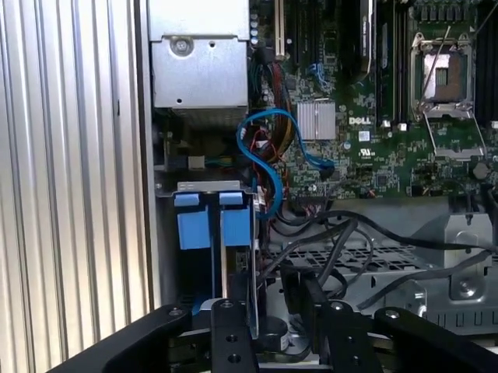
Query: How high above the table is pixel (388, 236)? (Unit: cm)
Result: It's 4.6 centimetres up.
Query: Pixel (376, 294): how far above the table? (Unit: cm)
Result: It's 12.1 centimetres up.
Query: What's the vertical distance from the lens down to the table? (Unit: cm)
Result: The camera is at 38.4 centimetres.
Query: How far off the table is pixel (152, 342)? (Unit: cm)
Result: It's 29.1 centimetres up.
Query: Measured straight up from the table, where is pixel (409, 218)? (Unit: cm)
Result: Its height is 2.6 centimetres.
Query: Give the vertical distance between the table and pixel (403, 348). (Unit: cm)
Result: Its height is 29.6 centimetres.
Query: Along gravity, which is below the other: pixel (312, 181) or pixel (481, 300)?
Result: Pixel (312, 181) is lower.
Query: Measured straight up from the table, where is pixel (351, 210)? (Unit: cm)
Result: Its height is 2.5 centimetres.
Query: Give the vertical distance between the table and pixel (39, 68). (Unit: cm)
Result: It's 0.0 centimetres up.
